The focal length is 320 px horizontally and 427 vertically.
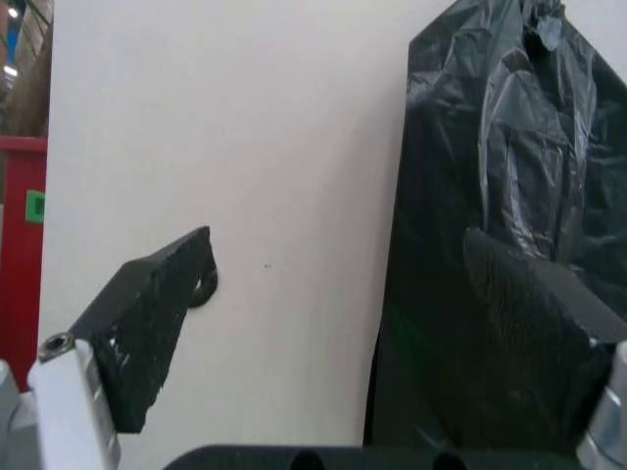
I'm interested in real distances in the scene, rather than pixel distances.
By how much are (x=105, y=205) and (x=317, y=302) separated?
0.278 m

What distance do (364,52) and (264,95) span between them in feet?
0.433

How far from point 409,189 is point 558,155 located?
17.6 centimetres

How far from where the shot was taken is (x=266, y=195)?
0.396 metres

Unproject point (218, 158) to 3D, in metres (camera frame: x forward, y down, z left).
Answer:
(0.390, -0.073, 0.114)

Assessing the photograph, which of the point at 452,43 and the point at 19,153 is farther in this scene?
the point at 19,153

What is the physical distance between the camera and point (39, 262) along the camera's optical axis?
51.3 cm

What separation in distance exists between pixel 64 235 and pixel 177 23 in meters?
0.239

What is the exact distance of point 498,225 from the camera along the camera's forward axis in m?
0.325

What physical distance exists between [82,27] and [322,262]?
0.355 meters

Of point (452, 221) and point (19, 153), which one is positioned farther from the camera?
point (19, 153)

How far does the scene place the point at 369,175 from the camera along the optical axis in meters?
0.403

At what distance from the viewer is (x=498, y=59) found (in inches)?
12.88

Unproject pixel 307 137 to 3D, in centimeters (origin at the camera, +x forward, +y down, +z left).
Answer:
(39.5, -9.3, 0.5)

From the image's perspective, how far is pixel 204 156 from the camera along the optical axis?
38.9 cm

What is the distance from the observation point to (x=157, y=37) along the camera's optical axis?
375 mm

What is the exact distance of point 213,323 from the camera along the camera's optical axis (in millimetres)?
401

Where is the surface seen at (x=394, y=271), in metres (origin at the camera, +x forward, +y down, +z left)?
(0.345, 0.028, -0.091)

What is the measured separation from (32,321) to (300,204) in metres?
0.479

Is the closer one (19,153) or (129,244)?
(129,244)

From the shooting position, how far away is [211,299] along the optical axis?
400 mm
